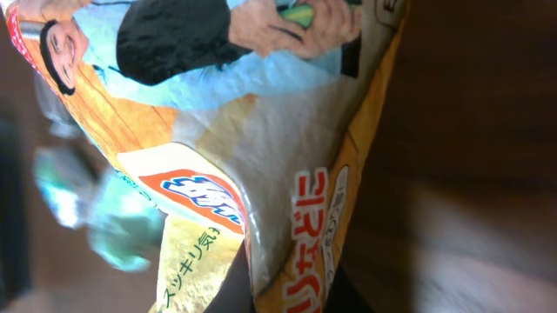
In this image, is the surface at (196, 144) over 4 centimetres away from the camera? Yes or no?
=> yes
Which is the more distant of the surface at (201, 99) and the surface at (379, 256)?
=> the surface at (379, 256)
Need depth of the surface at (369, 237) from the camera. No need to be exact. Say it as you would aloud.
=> thirteen centimetres
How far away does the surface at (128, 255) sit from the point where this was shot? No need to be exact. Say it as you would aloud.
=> twenty centimetres
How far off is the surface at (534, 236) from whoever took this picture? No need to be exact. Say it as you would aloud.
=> nine centimetres
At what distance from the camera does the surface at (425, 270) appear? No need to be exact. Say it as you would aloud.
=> eleven centimetres
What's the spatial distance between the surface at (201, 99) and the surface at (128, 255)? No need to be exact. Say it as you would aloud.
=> nineteen centimetres
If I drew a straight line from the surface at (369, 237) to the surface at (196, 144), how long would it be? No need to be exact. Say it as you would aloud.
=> ten centimetres
